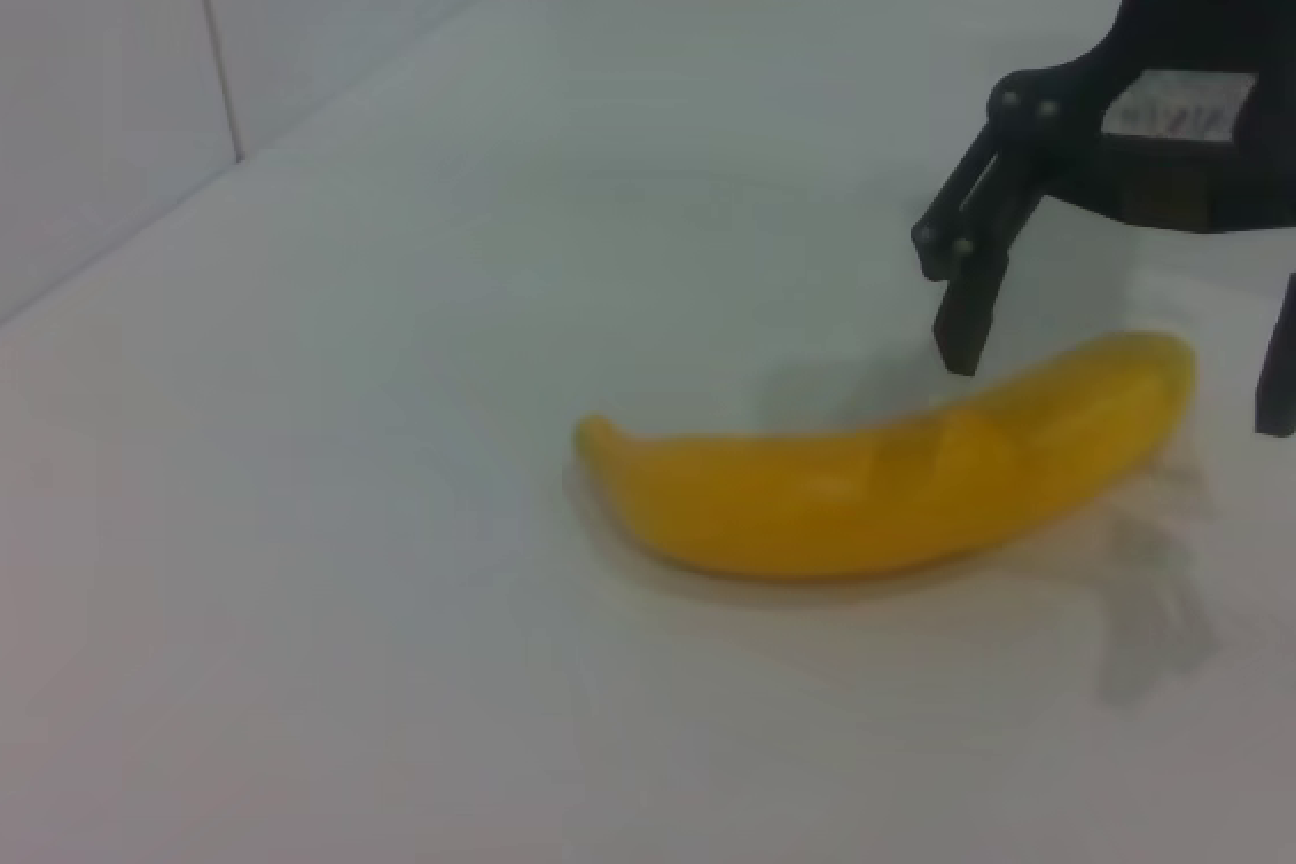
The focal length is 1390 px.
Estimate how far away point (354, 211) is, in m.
0.594
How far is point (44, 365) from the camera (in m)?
0.500
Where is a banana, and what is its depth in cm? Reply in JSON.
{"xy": [861, 498], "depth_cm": 35.7}
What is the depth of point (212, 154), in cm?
61.0
